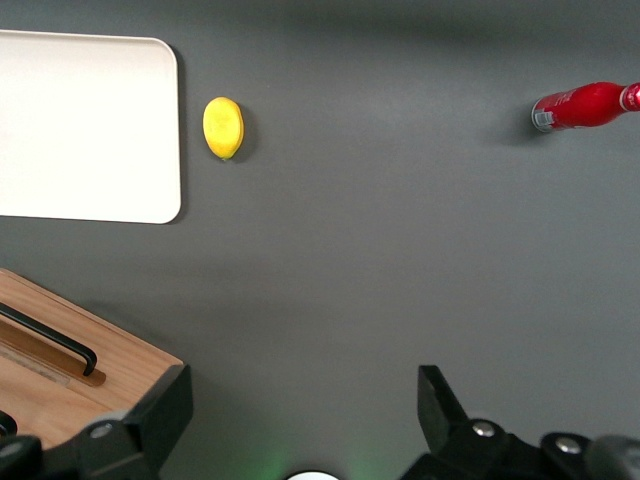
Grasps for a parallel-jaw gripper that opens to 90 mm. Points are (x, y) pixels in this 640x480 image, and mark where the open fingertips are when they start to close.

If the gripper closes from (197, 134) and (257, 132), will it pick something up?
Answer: Yes

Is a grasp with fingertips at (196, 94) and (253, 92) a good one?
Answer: No

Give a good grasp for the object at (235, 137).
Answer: [[199, 119], [253, 136]]

